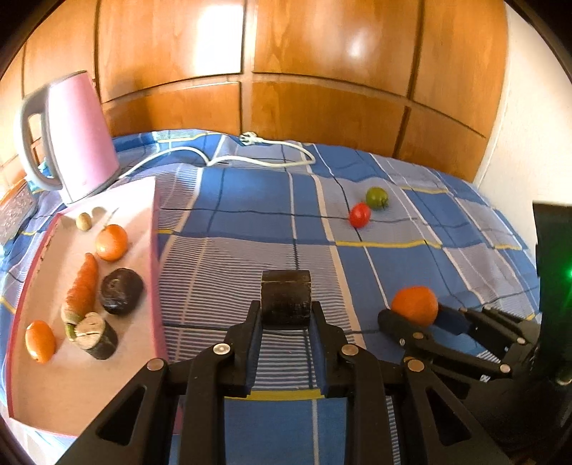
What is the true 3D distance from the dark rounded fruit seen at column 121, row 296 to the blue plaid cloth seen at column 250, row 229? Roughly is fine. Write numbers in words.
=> six inches
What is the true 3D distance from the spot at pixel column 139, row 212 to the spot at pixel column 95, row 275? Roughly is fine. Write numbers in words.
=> four inches
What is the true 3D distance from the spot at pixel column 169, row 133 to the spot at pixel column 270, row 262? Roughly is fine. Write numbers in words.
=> sixteen inches
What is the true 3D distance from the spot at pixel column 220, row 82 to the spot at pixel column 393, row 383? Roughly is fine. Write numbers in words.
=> twenty inches
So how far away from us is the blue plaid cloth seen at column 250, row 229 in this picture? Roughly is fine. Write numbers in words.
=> nine inches
